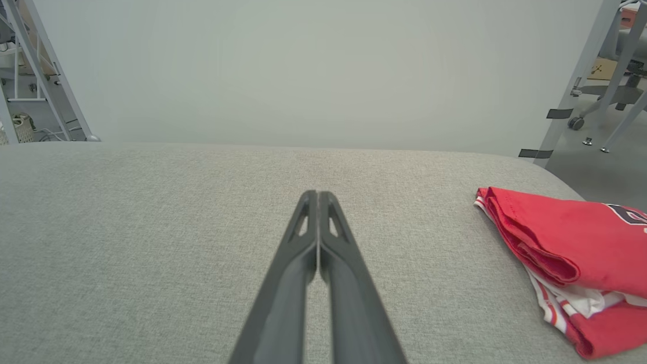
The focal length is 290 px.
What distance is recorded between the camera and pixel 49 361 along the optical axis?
0.649ft

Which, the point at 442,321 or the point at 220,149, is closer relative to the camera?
the point at 442,321

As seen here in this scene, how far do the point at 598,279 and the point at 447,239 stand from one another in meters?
0.119

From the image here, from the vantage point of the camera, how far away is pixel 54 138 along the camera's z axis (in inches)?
58.11

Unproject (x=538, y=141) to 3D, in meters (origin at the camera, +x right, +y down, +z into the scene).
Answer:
(0.469, -0.090, 0.635)

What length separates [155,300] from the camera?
0.239 metres

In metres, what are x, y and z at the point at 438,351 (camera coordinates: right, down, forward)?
(0.084, 0.125, 0.216)

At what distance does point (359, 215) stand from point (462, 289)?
0.125 m

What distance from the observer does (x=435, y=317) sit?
237 millimetres

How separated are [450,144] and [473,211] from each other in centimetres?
35.5

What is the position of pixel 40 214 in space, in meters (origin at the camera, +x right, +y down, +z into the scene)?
(-0.349, 0.040, 0.323)

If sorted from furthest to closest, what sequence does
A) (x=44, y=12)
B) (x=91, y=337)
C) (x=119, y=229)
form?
(x=44, y=12)
(x=119, y=229)
(x=91, y=337)

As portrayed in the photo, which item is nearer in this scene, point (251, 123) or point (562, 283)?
point (562, 283)

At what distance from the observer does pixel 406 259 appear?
284mm

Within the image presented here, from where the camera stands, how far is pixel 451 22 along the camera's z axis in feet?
1.720

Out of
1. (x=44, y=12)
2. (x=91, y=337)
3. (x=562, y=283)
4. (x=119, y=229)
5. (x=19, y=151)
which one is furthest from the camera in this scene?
(x=44, y=12)

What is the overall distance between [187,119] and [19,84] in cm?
259.4

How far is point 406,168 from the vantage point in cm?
44.0

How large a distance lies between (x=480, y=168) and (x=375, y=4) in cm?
35.1

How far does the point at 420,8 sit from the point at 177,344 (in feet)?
2.008

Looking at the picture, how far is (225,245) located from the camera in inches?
11.42

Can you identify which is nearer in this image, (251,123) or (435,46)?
(435,46)

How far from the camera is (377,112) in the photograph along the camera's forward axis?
2.115 feet
